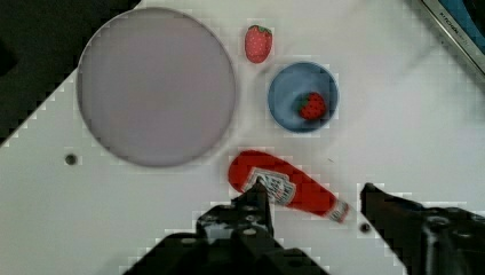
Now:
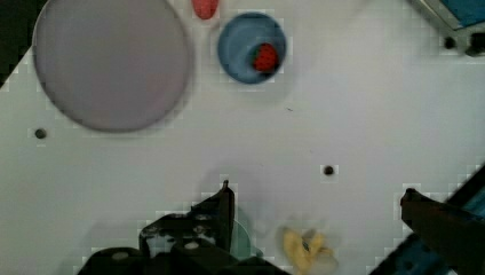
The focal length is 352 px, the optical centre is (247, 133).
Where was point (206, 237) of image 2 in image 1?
on the gripper
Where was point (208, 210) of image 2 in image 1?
on the gripper
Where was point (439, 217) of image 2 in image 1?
on the gripper
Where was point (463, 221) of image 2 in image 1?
on the gripper
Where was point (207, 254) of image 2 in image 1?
on the gripper
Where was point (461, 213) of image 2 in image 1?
on the gripper
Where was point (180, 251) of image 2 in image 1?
on the gripper
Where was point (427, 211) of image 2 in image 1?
on the gripper
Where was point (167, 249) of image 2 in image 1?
on the gripper
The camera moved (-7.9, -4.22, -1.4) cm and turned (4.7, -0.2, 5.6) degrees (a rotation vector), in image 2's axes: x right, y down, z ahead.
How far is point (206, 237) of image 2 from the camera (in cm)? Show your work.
Match in image 1: it moves with the camera, so can't triangulate
Depth by eye: about 10.8 cm
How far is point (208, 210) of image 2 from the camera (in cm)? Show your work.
Match in image 1: it moves with the camera, so can't triangulate
Depth by eye: about 13.0 cm
